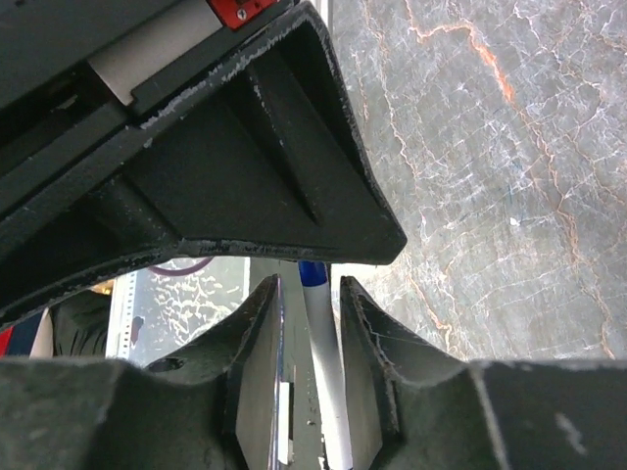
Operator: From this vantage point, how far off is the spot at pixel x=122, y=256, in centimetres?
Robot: 8.5
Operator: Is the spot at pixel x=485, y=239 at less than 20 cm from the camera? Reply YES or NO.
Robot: NO
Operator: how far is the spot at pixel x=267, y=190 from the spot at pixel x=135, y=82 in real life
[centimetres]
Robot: 4.5
